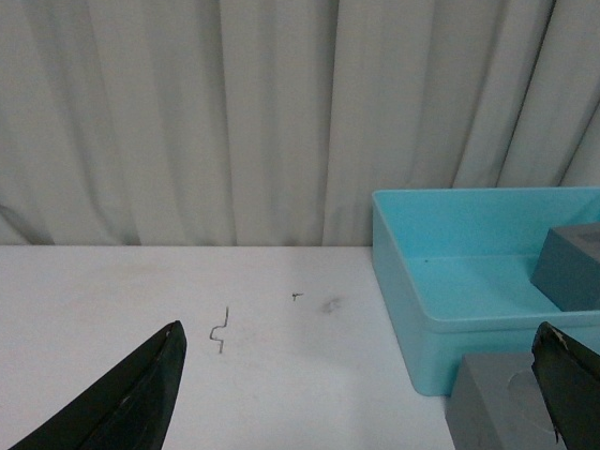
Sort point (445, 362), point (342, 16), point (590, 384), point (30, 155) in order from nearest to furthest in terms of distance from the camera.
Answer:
1. point (590, 384)
2. point (445, 362)
3. point (342, 16)
4. point (30, 155)

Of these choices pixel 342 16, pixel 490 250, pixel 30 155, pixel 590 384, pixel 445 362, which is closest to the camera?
pixel 590 384

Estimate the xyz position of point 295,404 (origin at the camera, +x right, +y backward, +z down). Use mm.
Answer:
(-4, -384, 163)

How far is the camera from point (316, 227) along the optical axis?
59.5 centimetres

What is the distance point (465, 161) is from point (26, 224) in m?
0.604

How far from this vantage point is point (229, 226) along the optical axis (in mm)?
595

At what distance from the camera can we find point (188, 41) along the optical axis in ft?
1.516

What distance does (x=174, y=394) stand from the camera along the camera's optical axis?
0.094 metres

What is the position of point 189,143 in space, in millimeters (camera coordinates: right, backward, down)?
(-134, -523, -99)

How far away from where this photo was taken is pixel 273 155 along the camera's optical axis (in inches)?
20.91

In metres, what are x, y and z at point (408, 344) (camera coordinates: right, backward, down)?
(0.103, -0.400, 0.113)

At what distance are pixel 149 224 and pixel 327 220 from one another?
0.794 feet

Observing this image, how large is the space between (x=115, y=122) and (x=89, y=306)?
217mm

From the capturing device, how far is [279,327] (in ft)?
1.546

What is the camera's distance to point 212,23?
0.459 m

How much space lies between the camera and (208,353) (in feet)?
1.442

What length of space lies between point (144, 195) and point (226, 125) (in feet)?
0.472

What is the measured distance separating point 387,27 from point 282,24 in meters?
0.109

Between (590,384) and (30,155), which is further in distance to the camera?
(30,155)

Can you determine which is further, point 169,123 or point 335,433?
point 169,123

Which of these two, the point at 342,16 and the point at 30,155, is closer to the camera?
the point at 342,16

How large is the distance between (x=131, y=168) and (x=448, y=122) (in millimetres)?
391

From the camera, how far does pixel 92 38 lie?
46.6 centimetres
